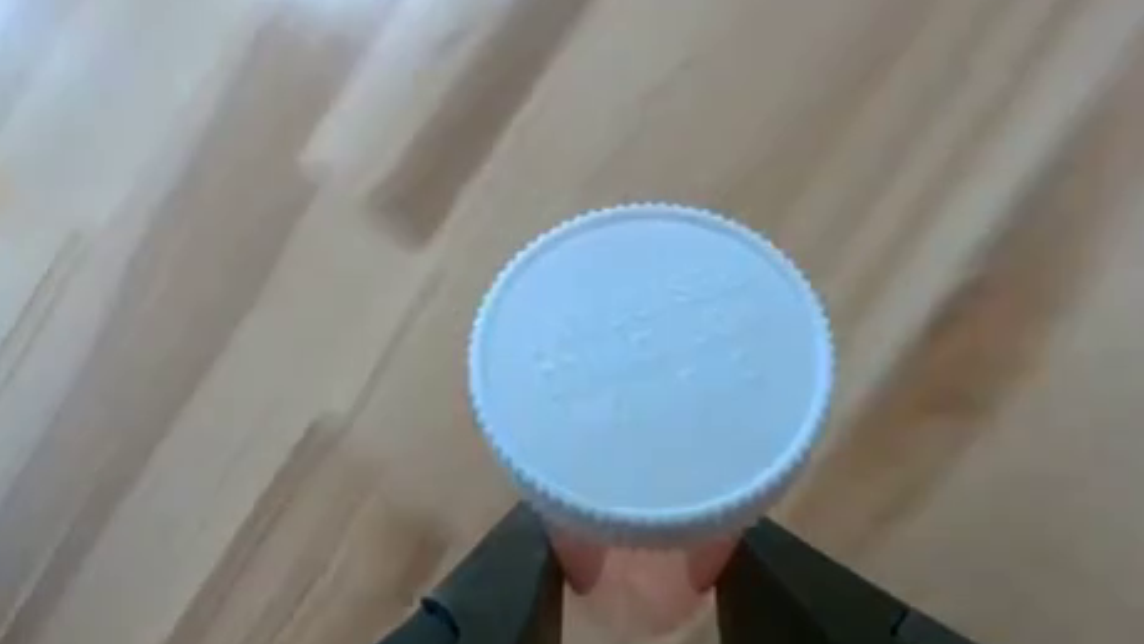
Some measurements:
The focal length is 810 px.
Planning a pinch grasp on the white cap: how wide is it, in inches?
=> 1 in
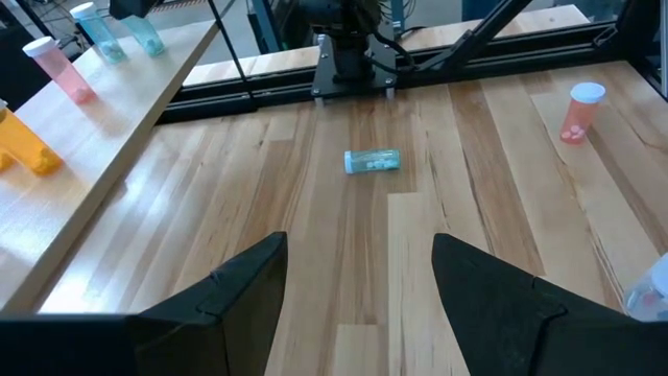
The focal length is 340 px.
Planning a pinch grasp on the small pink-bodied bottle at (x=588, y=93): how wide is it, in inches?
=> 1 in
